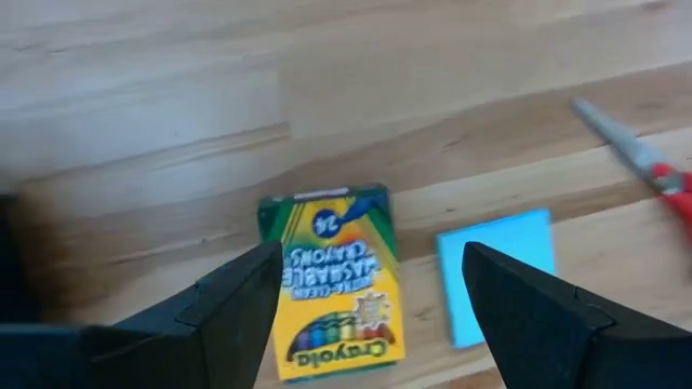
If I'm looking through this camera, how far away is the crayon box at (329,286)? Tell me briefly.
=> Around 19.4cm.
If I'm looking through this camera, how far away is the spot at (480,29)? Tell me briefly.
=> Around 22.3cm.
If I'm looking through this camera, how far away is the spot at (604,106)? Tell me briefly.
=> Around 23.7cm.
